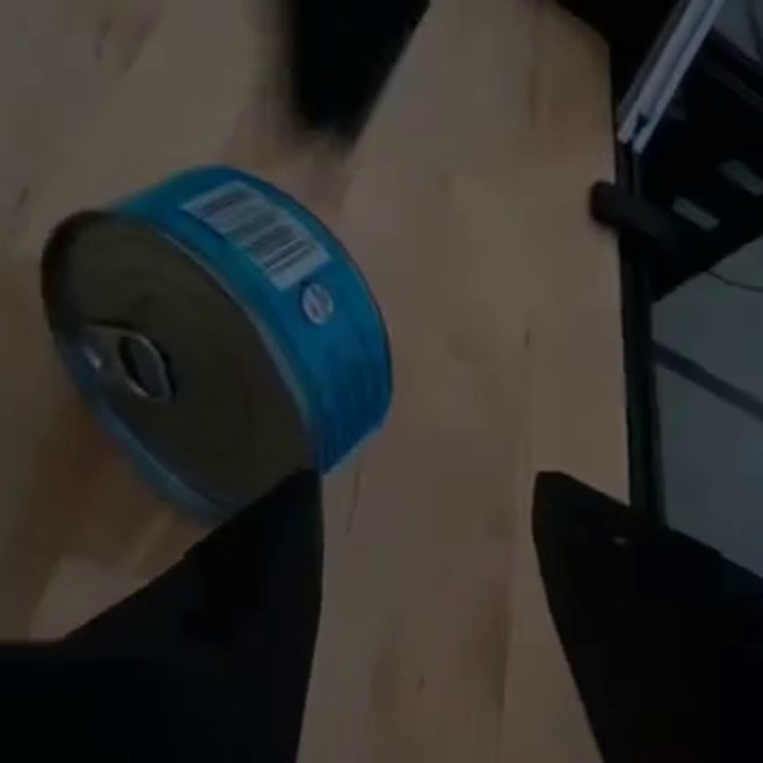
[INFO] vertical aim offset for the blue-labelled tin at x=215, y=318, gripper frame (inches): up 0.9
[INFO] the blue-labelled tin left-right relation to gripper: left
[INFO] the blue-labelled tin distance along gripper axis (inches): 1.2
